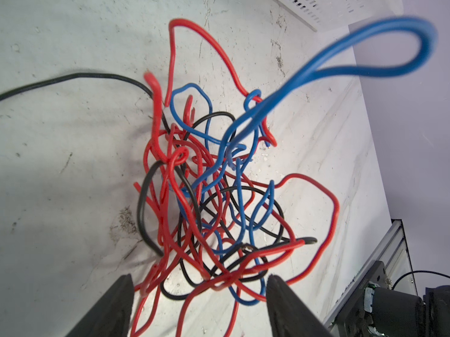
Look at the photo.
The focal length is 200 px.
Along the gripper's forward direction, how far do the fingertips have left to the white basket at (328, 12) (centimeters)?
31.6 cm in the pointing direction.
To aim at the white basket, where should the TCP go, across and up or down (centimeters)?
Move the gripper 19.8 cm right and 15.4 cm up.
